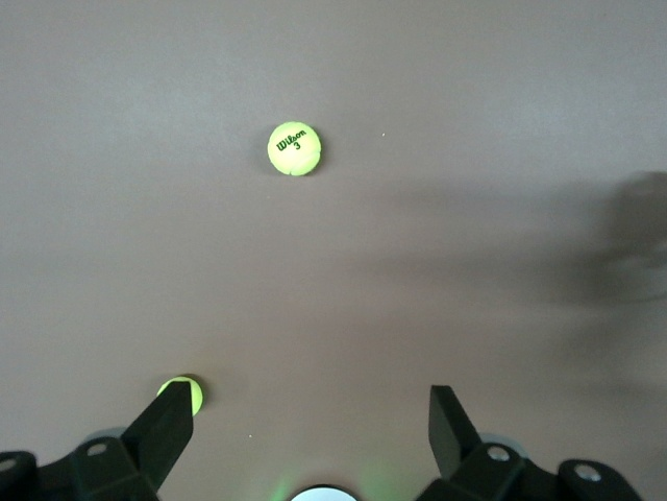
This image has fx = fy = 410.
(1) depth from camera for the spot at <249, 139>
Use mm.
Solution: 558
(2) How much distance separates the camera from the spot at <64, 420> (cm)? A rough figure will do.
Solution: 67
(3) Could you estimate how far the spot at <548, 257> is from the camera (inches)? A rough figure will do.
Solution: 24
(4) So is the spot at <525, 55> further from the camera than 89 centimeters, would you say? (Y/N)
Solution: N
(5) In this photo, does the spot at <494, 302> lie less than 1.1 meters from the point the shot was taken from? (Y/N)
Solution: Y
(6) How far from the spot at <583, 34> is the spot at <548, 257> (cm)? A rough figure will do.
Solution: 30
